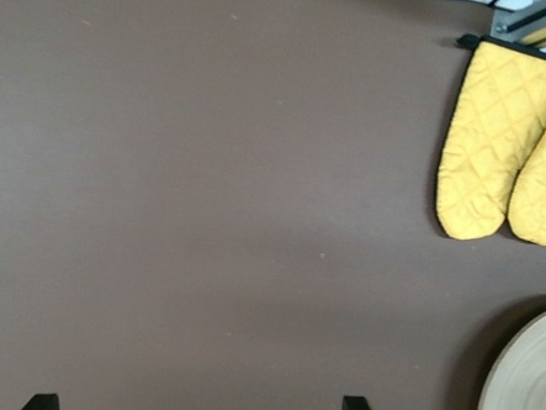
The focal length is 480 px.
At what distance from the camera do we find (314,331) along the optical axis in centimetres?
55.8

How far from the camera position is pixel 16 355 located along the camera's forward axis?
47.6 centimetres

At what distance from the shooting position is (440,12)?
58.8 centimetres

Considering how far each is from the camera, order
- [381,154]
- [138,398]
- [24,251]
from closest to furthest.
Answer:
[24,251], [138,398], [381,154]

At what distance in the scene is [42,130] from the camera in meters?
0.48

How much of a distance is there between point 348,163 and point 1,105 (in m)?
0.38

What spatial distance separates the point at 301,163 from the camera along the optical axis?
1.807ft

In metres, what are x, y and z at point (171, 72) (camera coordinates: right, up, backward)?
(-0.109, 0.141, -0.514)

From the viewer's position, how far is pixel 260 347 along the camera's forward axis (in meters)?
0.54

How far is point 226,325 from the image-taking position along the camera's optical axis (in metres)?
0.53

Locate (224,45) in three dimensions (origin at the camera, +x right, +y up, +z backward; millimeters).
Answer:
(-53, 172, -528)

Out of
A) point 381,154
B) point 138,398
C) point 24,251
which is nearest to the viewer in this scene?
point 24,251

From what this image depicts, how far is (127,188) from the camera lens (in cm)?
50.3

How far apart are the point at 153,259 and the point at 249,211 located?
4.68 inches

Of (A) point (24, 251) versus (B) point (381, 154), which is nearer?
(A) point (24, 251)

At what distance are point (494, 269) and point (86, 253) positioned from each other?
1.607 ft

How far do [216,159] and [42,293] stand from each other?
23.5 centimetres

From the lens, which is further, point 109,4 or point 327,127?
point 327,127

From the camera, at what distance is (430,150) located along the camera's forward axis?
589 millimetres

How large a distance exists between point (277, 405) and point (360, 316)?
0.14 m

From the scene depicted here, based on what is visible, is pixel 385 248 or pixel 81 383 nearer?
pixel 81 383

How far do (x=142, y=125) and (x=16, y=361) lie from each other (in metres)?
0.29

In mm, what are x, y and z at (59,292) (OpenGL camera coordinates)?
(-228, -92, -486)
